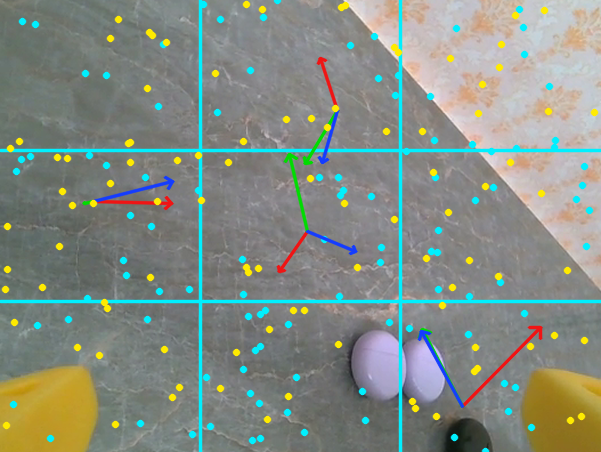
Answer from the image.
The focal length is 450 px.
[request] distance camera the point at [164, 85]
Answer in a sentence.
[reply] The camera sees the point at [164, 85] at a depth of 28.4 cm.
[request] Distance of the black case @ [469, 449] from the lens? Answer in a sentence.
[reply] The black case @ [469, 449] is at a depth of 36.5 cm.
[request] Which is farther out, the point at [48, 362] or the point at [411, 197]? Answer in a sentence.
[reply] Between the point at [411, 197] and the point at [48, 362], the one that lies farther from the camera is the point at [411, 197].
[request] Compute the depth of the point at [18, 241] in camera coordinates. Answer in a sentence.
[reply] In camera coordinates, the point at [18, 241] has a depth of 20.8 cm.
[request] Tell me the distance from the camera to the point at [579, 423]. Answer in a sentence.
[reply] Looking through the camera, the point at [579, 423] is about 7.3 cm away.
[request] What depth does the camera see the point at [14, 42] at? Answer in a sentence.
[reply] Looking through the camera, the point at [14, 42] is about 23.0 cm away.
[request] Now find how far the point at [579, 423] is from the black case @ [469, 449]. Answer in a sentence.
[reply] The point at [579, 423] lies at a distance from the black case @ [469, 449] of about 34.1 cm.
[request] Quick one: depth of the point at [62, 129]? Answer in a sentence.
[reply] The point at [62, 129] is at a depth of 23.5 cm.
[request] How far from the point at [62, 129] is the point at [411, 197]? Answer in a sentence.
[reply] The distance from the point at [411, 197] to the point at [62, 129] is 31.4 cm.
